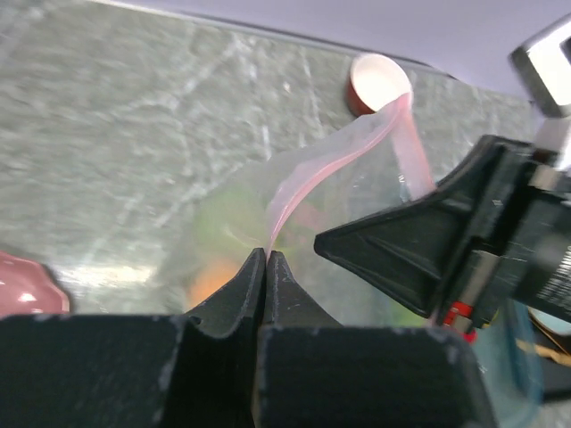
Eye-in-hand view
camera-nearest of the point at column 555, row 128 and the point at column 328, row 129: The point at column 555, row 128
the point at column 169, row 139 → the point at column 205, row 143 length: 50 millimetres
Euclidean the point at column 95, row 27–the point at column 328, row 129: 384 millimetres
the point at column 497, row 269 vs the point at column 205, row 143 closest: The point at column 497, row 269
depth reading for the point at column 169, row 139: 499 millimetres
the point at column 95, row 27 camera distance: 502 millimetres
